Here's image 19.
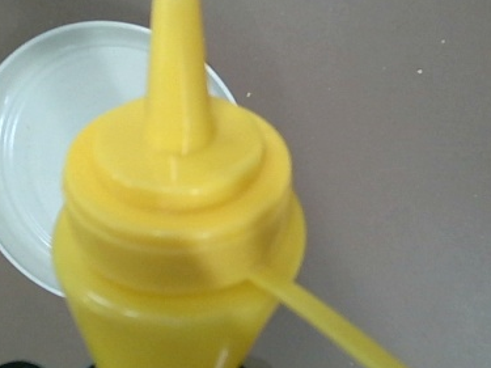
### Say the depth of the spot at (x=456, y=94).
34.2 centimetres.

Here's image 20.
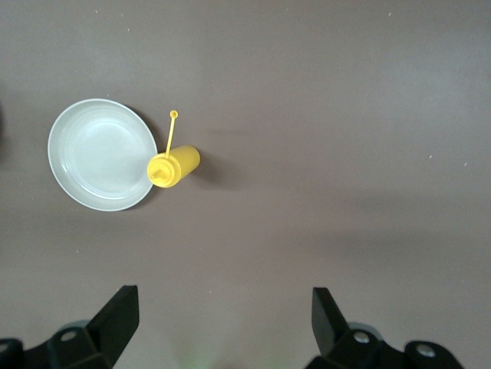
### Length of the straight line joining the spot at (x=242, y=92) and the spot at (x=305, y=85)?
10.8 centimetres.

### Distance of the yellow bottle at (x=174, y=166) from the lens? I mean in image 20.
39.5 centimetres.

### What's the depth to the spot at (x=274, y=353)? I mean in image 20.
62.5 centimetres.

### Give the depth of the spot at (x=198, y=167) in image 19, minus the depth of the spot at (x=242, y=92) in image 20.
-40.2 centimetres.

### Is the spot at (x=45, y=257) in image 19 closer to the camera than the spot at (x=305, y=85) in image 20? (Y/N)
Y.

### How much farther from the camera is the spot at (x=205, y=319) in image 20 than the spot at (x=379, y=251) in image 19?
24.4 centimetres.

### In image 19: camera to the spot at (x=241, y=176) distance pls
11.5 centimetres.

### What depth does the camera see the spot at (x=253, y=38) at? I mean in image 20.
49.2 centimetres.

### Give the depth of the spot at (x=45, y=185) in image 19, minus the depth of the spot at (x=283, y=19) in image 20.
-11.8 centimetres.

